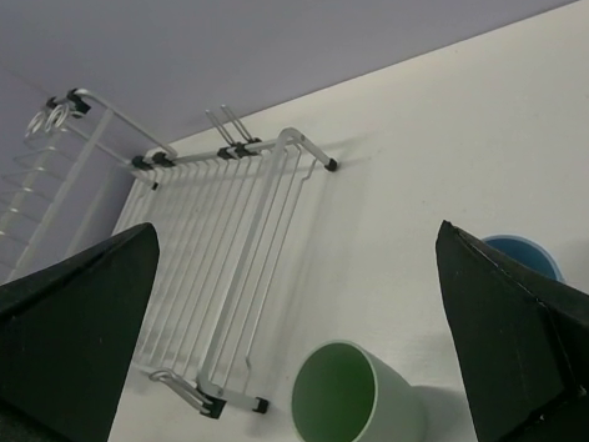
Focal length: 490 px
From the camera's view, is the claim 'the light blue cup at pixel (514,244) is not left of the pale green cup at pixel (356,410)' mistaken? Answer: No
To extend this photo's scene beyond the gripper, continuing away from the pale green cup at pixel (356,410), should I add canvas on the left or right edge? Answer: Left
